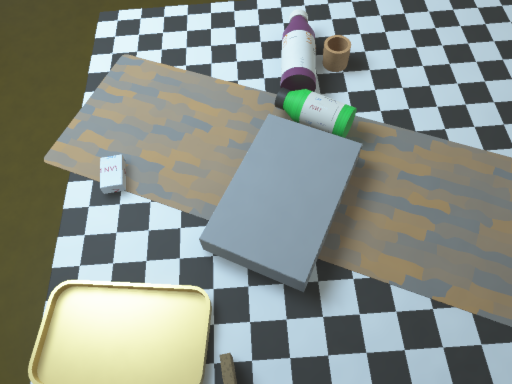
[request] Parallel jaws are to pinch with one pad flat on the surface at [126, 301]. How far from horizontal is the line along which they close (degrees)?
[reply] 90
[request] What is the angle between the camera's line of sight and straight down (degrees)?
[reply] 30
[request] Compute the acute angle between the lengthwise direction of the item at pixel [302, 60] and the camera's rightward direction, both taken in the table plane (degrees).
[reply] 87
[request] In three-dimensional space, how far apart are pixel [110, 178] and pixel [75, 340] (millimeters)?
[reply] 209
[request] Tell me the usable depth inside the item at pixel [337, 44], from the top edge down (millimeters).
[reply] 34
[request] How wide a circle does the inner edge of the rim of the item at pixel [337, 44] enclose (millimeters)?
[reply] 31
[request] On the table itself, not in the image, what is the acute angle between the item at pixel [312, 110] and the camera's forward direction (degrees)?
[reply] 56
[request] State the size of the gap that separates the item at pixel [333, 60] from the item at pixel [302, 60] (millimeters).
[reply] 13
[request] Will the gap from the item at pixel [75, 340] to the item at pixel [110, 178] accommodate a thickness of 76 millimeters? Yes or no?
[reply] Yes.
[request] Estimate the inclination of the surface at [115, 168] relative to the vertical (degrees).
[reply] 90
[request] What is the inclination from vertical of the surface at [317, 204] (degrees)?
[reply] 90
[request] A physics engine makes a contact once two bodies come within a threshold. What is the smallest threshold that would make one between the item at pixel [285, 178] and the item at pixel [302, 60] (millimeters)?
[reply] 59
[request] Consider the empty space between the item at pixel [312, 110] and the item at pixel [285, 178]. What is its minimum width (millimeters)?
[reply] 8
